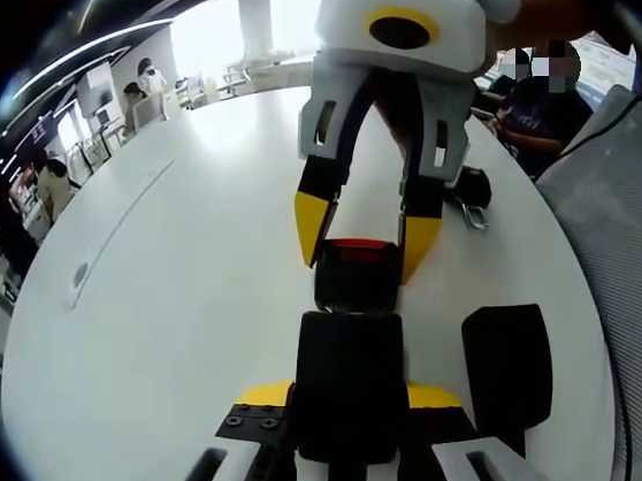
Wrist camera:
> How far from the spot at pixel column 397, row 195 is the spot at pixel column 496, row 247? [millimeters] Answer in JSON.
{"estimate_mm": 102}
> How far from the spot at pixel column 459, row 264 is the spot at pixel column 502, row 176? [millimeters] Answer in JSON.
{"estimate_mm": 183}
> How far from the spot at pixel column 398, row 306 is the spot at pixel column 191, row 237? [millimeters] Answer in JSON.
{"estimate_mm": 187}
